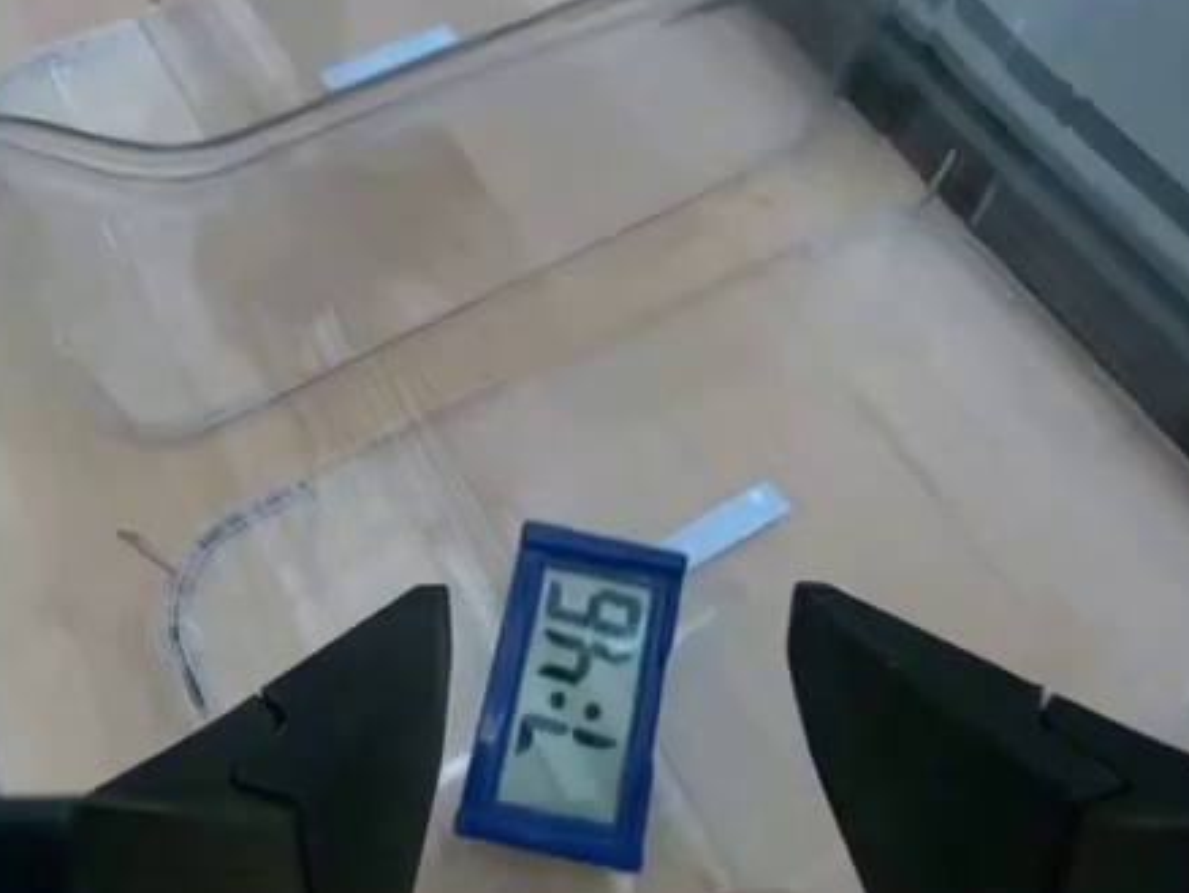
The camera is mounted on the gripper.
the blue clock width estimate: 33 mm
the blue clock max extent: 60 mm
